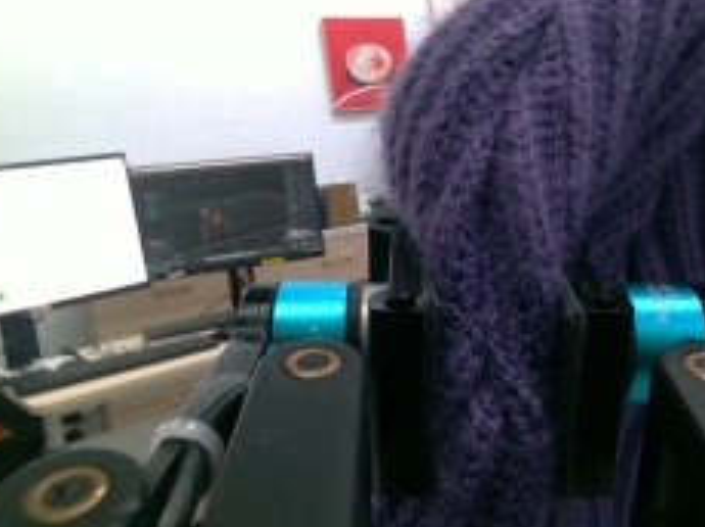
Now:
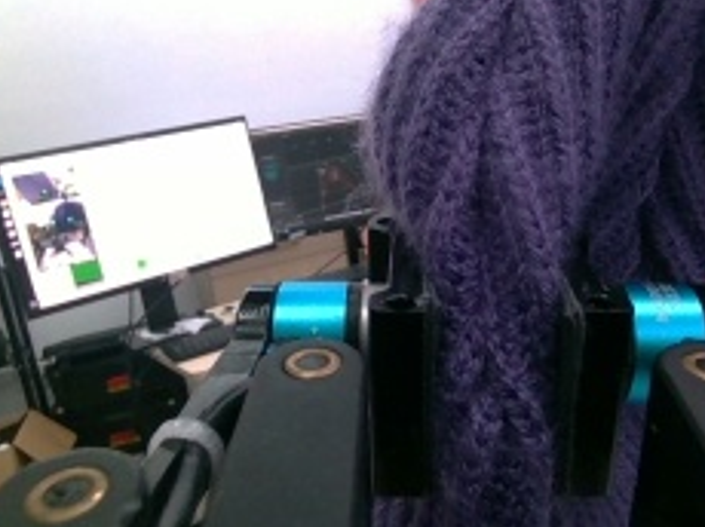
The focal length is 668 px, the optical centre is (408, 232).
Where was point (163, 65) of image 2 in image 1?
[63, 106]
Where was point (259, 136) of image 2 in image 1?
[139, 174]
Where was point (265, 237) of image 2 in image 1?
[139, 275]
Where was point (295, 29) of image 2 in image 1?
[203, 78]
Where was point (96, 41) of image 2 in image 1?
out of view
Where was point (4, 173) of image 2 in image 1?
out of view
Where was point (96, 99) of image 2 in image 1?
out of view
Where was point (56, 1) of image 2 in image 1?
out of view
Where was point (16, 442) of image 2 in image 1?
out of view
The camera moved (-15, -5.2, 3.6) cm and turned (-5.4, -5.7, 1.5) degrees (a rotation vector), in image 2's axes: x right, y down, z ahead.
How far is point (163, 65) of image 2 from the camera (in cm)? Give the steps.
Match in image 1: (63, 106)
Lens distortion: small
Corrected for the turn = (63, 106) rotated by (5.4, 5.7, -1.5) degrees = (133, 55)
Shift in x = 133 - 163 = -30 px
Pixels from centre = 133 - 408 = -275 px
Depth = (focal length * move right - pixels from centre * move ahead) / shift = (668 * (-15) - (-275) * 3.6) / (-30) = (-10020 - (-990)) / (-30) = -9030 / (-30) = 301.0 cm
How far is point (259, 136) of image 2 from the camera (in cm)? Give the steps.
Match in image 1: (139, 174)
Lens distortion: small
Corrected for the turn = (139, 174) rotated by (5.4, 5.7, -1.5) degrees = (209, 119)
Shift in x = 209 - 259 = -50 px
Pixels from centre = 209 - 408 = -199 px
Depth = (focal length * move right - pixels from centre * move ahead) / shift = (668 * (-15) - (-199) * 3.6) / (-50) = (-10020 - (-716.4)) / (-50) = -9303.6 / (-50) = 186.1 cm
